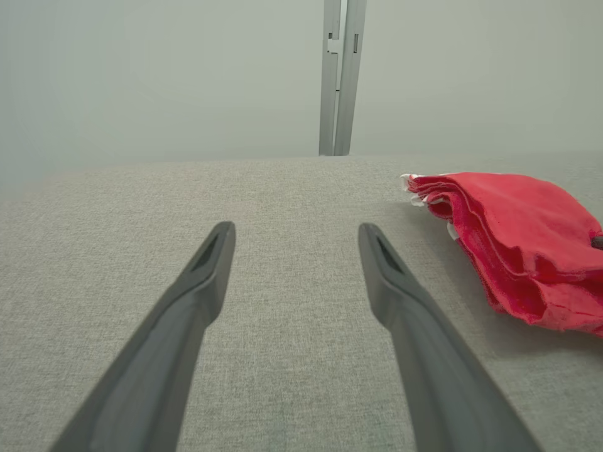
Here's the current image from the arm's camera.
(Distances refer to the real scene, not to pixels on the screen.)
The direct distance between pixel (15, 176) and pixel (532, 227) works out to 102.3 centimetres.
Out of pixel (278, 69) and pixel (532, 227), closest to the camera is pixel (532, 227).
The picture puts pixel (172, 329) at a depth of 6.6 centimetres.
